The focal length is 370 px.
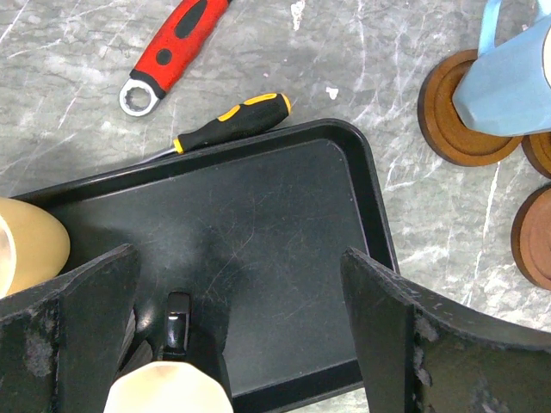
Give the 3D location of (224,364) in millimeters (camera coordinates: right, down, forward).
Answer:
(-40, 124, 289)

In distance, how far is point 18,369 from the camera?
0.070 meters

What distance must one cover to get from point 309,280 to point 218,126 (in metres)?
0.162

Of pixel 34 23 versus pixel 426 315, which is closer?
pixel 426 315

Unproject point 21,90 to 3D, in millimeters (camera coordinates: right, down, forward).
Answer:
(-218, -99, 303)

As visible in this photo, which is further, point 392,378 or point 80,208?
point 80,208

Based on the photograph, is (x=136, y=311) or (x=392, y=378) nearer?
(x=392, y=378)

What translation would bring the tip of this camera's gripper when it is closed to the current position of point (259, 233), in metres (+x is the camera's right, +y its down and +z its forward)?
(0.000, 0.006, 0.192)

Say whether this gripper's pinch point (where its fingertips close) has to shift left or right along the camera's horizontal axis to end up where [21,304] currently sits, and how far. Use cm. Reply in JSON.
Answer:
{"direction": "left", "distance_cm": 4.4}

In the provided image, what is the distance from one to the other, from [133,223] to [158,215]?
0.024 m

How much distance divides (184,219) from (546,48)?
0.290 meters

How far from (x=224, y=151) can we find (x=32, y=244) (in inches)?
6.20

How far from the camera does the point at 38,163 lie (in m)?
0.307

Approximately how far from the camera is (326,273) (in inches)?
13.84

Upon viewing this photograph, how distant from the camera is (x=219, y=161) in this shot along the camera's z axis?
32.9 cm

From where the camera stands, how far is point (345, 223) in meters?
0.353

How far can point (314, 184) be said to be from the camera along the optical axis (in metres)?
0.347

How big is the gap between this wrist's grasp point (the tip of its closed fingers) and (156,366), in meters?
0.120

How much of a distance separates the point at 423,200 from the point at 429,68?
12.7 cm

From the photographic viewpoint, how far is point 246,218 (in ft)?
1.108

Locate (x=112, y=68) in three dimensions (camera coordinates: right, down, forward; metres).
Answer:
(-0.142, -0.121, 0.315)

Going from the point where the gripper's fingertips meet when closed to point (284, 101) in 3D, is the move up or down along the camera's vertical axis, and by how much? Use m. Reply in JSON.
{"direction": "up", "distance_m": 0.107}

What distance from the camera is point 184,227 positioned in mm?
329

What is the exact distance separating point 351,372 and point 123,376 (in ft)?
0.692

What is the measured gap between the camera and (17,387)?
0.070 m
